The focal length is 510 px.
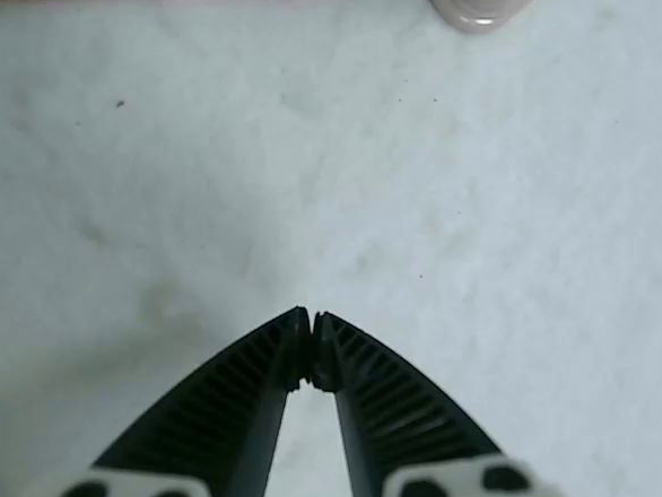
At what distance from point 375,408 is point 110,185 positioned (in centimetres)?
9.8

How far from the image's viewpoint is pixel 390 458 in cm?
8.5

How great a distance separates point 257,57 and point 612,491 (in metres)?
0.231

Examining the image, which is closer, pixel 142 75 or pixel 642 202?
pixel 142 75

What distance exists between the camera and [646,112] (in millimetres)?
232

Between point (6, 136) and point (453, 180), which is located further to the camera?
point (453, 180)

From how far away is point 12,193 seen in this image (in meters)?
0.137

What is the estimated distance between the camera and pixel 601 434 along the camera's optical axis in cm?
21.9

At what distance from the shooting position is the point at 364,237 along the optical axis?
0.174 meters

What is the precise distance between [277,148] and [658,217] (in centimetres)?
18.4

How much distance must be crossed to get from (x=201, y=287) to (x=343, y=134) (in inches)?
2.70

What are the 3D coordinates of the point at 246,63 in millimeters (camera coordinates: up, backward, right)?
(57, -160, -26)

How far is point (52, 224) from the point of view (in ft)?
0.459

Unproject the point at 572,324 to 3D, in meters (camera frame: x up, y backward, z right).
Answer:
(-0.032, -0.212, 0.102)

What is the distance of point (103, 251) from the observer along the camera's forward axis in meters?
0.145

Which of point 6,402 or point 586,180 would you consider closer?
point 6,402

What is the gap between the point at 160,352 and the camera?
0.150 metres

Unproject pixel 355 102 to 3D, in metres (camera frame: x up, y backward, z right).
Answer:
(0.050, -0.174, 0.008)

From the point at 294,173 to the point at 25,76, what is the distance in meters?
0.077

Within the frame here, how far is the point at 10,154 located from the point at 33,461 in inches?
3.23

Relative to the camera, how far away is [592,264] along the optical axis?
0.711 ft
